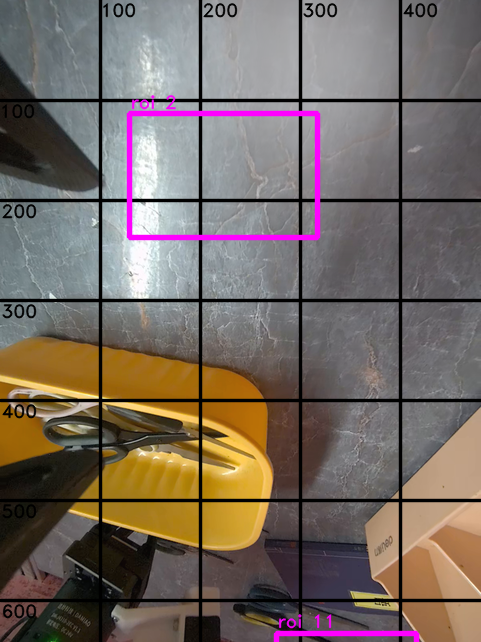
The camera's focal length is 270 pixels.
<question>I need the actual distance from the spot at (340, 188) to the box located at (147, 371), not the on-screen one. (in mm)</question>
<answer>approximately 167 mm</answer>
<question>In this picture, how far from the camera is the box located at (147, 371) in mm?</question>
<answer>approximately 199 mm</answer>
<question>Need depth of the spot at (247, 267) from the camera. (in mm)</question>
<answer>approximately 179 mm</answer>
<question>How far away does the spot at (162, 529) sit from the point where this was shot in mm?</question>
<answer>approximately 244 mm</answer>
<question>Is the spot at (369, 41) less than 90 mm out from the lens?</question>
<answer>no</answer>
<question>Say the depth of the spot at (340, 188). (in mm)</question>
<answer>approximately 148 mm</answer>
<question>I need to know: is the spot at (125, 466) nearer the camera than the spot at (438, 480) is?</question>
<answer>no</answer>
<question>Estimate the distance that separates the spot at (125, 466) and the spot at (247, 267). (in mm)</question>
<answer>approximately 248 mm</answer>
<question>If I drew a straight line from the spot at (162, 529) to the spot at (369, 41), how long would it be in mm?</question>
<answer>approximately 356 mm</answer>
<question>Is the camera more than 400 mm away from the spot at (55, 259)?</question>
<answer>no</answer>
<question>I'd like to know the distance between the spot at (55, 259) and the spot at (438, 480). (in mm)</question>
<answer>approximately 318 mm</answer>
